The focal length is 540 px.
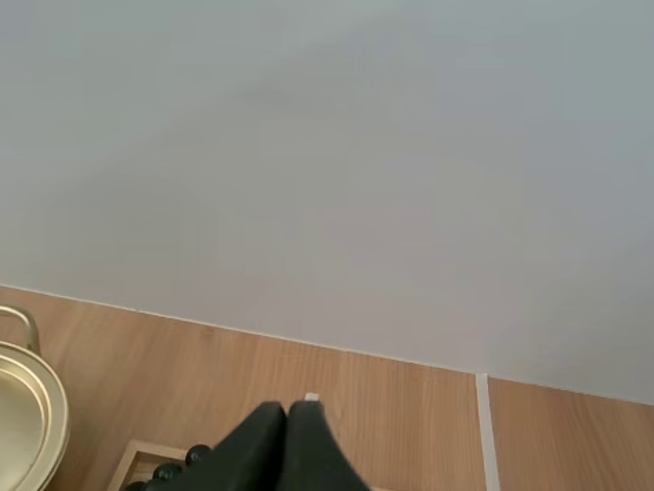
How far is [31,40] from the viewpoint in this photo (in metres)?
0.381

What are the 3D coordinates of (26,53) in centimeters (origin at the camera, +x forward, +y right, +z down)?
(38.7, -20.8, -13.3)

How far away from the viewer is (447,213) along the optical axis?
1.374 ft

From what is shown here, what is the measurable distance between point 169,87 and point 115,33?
4.6 centimetres

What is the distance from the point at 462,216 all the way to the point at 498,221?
0.094ft

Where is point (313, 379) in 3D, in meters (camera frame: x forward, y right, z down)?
(0.497, -0.013, 0.126)

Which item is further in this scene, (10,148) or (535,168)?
(10,148)

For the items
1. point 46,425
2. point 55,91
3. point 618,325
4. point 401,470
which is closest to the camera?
point 46,425

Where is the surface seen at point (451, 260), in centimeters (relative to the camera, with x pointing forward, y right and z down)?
(44.6, 10.4, 1.3)

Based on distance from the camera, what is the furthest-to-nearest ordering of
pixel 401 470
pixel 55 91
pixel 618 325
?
pixel 618 325 > pixel 401 470 > pixel 55 91

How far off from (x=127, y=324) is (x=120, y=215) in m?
0.118

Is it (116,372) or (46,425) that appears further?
(116,372)

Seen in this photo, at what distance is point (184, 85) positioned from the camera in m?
0.385

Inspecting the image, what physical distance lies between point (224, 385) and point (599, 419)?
35.9cm

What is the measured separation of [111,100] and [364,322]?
282 millimetres

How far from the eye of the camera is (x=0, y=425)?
13.85 inches

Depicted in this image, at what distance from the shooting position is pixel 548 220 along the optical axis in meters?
0.410

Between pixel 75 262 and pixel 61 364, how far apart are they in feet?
0.312

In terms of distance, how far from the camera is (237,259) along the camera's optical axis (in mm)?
478

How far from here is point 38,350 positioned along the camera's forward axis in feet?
1.336

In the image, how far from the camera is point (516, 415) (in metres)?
0.490

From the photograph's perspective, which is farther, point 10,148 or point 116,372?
point 116,372

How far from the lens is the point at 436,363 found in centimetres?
52.5
